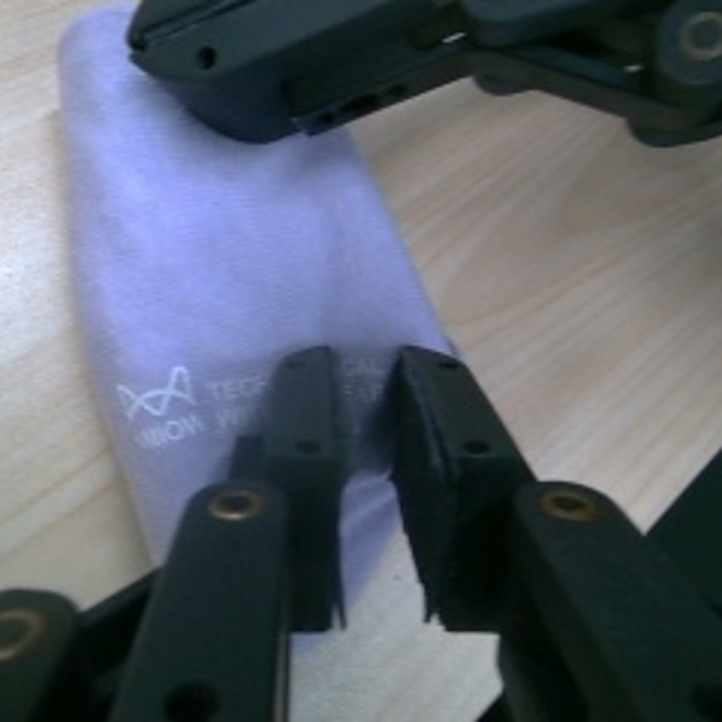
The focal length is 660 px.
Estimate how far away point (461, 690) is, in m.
0.135
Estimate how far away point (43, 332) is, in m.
0.111
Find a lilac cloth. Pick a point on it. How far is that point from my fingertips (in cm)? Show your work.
Where the fingertips would meet: at (359, 404), depth: about 11.4 cm
Lilac cloth: at (245, 263), depth: about 8.8 cm
Forward = object depth - fingertip depth = 8.8 - 11.4 = -2.6 cm
Right of the fingertips: about -1.8 cm
Down from the fingertips: about -2.1 cm
Straight-line distance = sqrt(forward^2 + right^2 + down^2) = sqrt((-2.6)^2 + (-1.8)^2 + (-2.1)^2) = 3.8 cm
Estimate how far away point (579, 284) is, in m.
0.159
